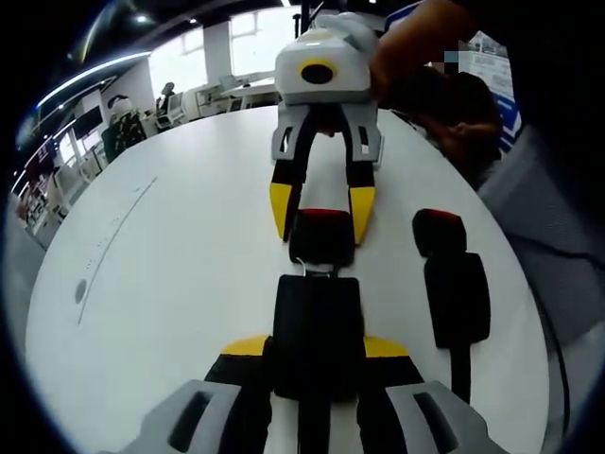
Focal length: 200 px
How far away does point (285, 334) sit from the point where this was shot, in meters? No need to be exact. 0.10
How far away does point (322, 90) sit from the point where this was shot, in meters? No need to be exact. 0.13
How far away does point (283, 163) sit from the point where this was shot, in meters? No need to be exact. 0.16
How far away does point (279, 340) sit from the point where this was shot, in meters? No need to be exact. 0.10
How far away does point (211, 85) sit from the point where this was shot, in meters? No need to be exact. 2.78
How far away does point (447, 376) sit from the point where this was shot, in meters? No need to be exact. 0.10
